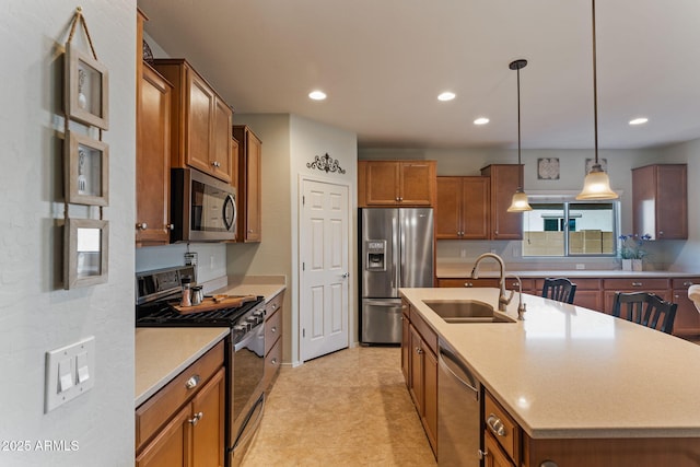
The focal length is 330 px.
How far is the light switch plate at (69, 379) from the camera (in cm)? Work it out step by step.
Opposite edges: (93, 336), (45, 413)
Real span: about 17.5 cm
Span in the image = sqrt((93 - 45)^2 + (413 - 336)^2) = 91 px
Distance from the camera = focal length * real span / span in the image = 330 * 17.5 / 91 = 63.5 cm
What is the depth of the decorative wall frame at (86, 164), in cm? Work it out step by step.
Opposite edges: (85, 135), (84, 205)
Real span: about 14.2 cm
Span in the image = sqrt((85 - 84)^2 + (205 - 135)^2) = 70 px
Distance from the camera = focal length * real span / span in the image = 330 * 14.2 / 70 = 66.9 cm
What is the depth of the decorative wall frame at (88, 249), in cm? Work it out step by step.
Opposite edges: (86, 219), (85, 285)
Real span: about 13.5 cm
Span in the image = sqrt((86 - 85)^2 + (285 - 219)^2) = 66 px
Distance from the camera = focal length * real span / span in the image = 330 * 13.5 / 66 = 67.5 cm
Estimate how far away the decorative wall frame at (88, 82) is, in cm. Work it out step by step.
Opposite edges: (69, 44), (106, 130)
Real span: about 19.1 cm
Span in the image = sqrt((106 - 69)^2 + (130 - 44)^2) = 94 px
Distance from the camera = focal length * real span / span in the image = 330 * 19.1 / 94 = 67.1 cm
